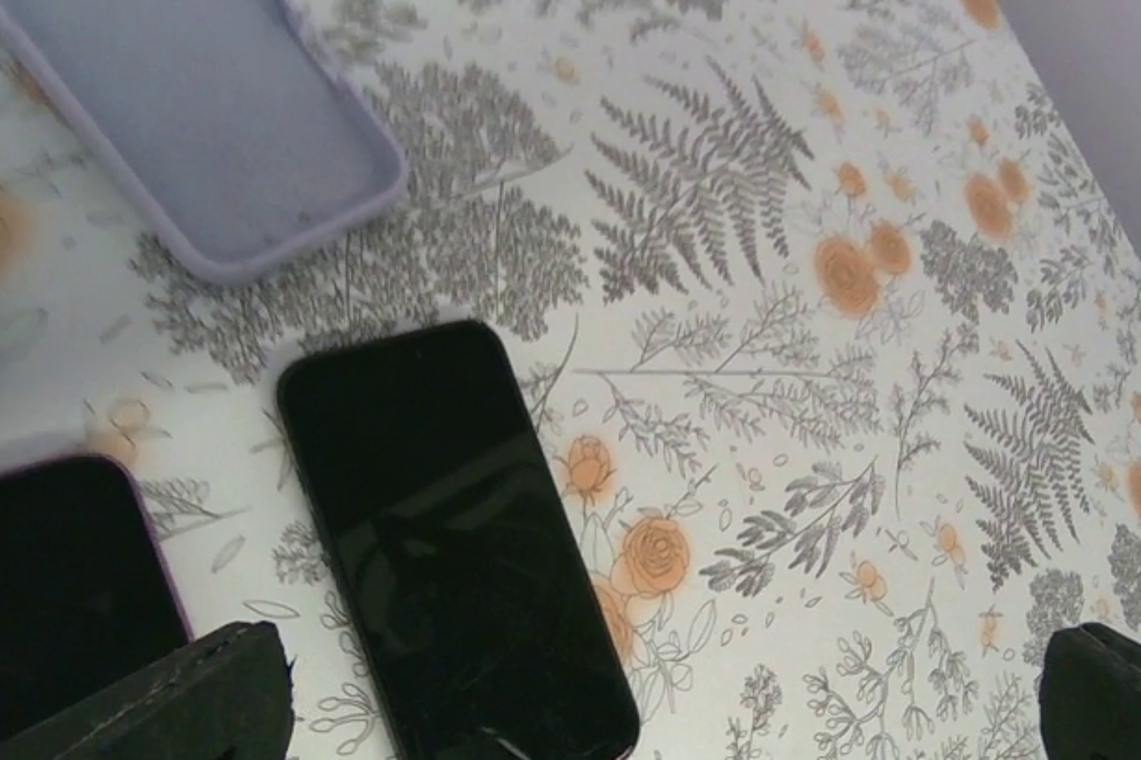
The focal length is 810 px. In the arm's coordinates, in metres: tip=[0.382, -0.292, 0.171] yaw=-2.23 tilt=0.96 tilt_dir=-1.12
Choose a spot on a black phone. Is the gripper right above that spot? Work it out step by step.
Black phone: pixel (448, 541)
Going straight down, the gripper lands at: (360, 687)
Gap right in the picture ~ 0.019 m
Gap up in the picture ~ 0.040 m
Picture right, in the arm's axes = (cos(yaw), sin(yaw)) = (cos(-2.23), sin(-2.23)) = (-0.612, -0.790)
Picture up, in the arm's axes = (-sin(yaw), cos(yaw)) = (0.790, -0.612)
Move = gap right * picture right + gap up * picture up = 0.019 * (-0.612, -0.790) + 0.040 * (0.790, -0.612) = (0.020, -0.039) m
New position = tip + move = (0.382, -0.292) + (0.020, -0.039) = (0.402, -0.331) m
Length of the move = sqrt(0.020**2 + (-0.039)**2) = 0.044 m
Lined up (within 0.02 m)? 0.044 >= 0.02, so no
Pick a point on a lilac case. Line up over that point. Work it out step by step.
Lilac case: pixel (147, 25)
Going straight down, the gripper lands at: (360, 687)
Gap right in the picture ~ -0.089 m
Gap up in the picture ~ 0.184 m
Picture right, in the arm's axes = (cos(yaw), sin(yaw)) = (cos(-2.23), sin(-2.23)) = (-0.612, -0.790)
Picture up, in the arm's axes = (-sin(yaw), cos(yaw)) = (0.790, -0.612)
Move = gap right * picture right + gap up * picture up = -0.089 * (-0.612, -0.790) + 0.184 * (0.790, -0.612) = (0.200, -0.042) m
New position = tip + move = (0.382, -0.292) + (0.200, -0.042) = (0.582, -0.334) m
Length of the move = sqrt(0.200**2 + (-0.042)**2) = 0.204 m
Lined up to begin with (within 0.02 m)? 0.204 >= 0.02, so no
